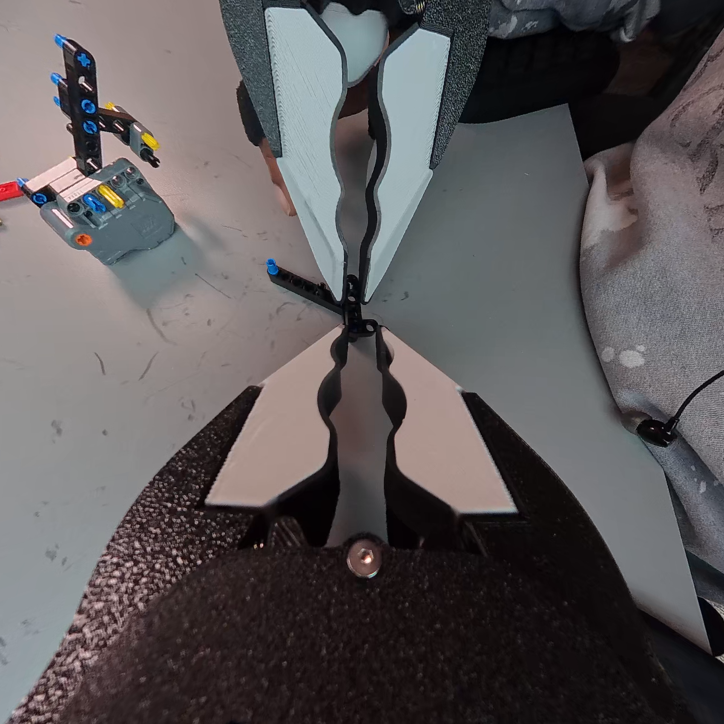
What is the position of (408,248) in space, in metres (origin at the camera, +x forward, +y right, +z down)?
(0.196, 0.030, -0.073)

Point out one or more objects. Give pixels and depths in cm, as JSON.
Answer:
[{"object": "longer black beam", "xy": [301, 286], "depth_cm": 17.5}, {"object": "blue pin", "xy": [271, 266], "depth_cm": 17.4}, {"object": "table", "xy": [151, 317], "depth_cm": 17.1}]

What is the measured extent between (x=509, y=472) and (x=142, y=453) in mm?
164

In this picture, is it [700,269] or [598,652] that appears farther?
[700,269]

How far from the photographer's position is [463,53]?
0.370 feet

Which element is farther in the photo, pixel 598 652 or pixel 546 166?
pixel 546 166

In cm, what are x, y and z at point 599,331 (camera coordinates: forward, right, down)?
(17.4, 13.6, -1.7)

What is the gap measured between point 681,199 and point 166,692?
26.9 cm

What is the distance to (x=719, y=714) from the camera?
116 mm

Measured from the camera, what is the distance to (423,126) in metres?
0.12

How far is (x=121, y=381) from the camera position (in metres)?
0.16

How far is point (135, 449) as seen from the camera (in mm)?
150

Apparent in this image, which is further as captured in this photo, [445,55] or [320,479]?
[445,55]

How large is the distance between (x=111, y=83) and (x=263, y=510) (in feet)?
1.07

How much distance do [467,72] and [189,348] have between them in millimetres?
177

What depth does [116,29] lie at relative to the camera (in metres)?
0.24

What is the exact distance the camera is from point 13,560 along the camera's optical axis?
133mm

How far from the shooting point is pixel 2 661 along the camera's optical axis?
0.12 m
